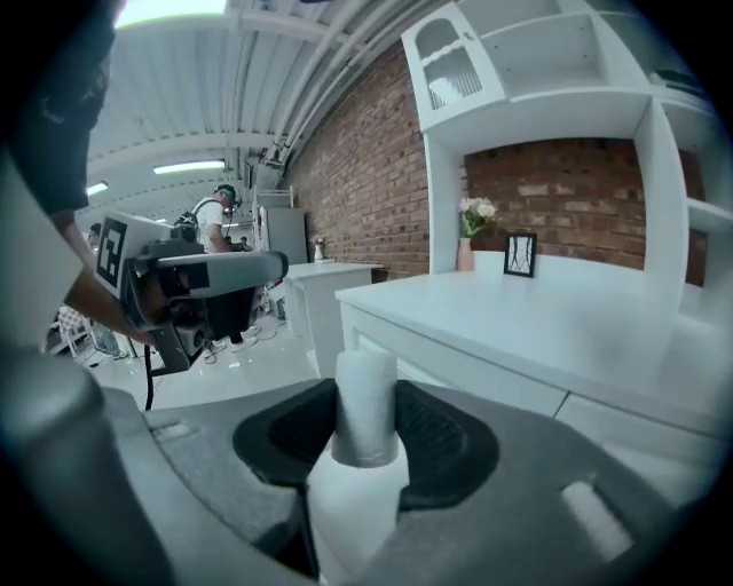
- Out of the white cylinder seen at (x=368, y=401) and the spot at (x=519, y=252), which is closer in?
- Pretty sure it's the white cylinder seen at (x=368, y=401).
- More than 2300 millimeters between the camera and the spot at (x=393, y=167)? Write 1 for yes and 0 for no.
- 0
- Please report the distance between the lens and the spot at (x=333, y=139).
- Close to 154.1 centimeters.
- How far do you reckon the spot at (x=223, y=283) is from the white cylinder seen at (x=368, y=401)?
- Best guess: 13.8 centimeters.
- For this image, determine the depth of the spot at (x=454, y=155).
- 60.6 centimeters, roughly.
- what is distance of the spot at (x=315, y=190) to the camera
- I'd say 210.0 centimeters.
